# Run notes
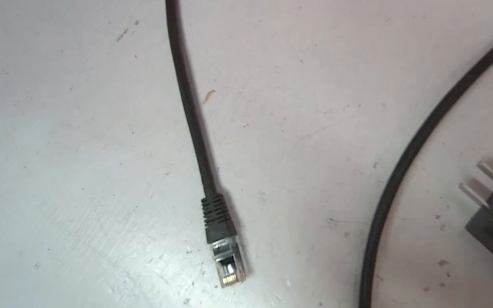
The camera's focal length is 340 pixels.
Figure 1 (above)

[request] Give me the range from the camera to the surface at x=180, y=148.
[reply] 0.197m
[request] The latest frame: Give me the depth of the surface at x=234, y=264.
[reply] 0.171m
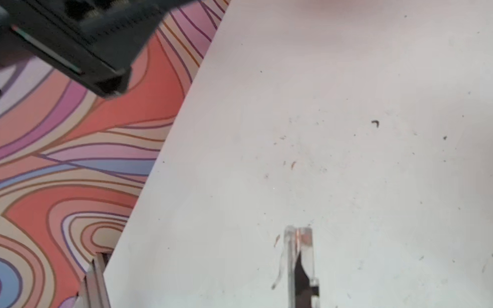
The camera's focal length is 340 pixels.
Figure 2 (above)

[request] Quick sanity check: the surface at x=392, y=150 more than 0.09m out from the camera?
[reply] yes
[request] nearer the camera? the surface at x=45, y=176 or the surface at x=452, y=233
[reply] the surface at x=452, y=233
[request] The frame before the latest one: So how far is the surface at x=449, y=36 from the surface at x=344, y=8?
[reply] 0.058m
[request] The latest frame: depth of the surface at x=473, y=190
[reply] 0.173m
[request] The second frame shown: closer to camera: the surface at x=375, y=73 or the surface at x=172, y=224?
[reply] the surface at x=375, y=73
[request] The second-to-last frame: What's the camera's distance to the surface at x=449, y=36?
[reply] 0.162m
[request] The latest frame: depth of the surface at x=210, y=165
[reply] 0.422m
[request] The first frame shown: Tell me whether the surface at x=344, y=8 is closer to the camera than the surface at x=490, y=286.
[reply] no
